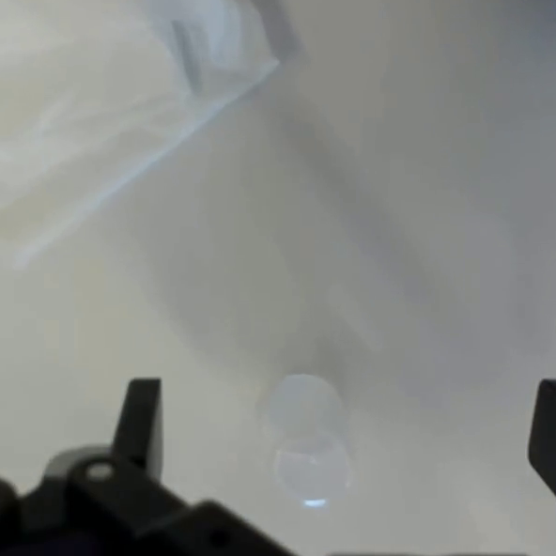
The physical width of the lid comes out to 0.021 m.
